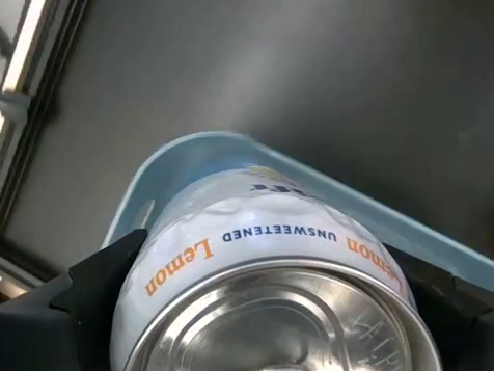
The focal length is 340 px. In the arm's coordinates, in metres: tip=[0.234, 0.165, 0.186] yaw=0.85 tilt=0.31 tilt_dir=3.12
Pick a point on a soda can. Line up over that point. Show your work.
Soda can: at (249, 244)
Going straight down, the gripper lands at: (250, 249)
Gap right in the image: about 0.005 m
Gap up in the image: about 0.014 m
Image right, in the arm's axes = (cos(yaw), sin(yaw)) = (cos(0.85), sin(0.85)) = (0.660, 0.751)
Image up, in the arm's axes = (-sin(yaw), cos(yaw)) = (-0.751, 0.660)
Move = gap right * image right + gap up * image up = 0.005 * (0.660, 0.751) + 0.014 * (-0.751, 0.660) = (-0.007, 0.013) m
Goal = tip + move = (0.234, 0.165) + (-0.007, 0.013) = (0.227, 0.178) m
Distance to move = sqrt((-0.007)^2 + 0.013^2) = 0.015 m
Lined up before moving (within 0.02 m)? 0.015 < 0.02, so yes
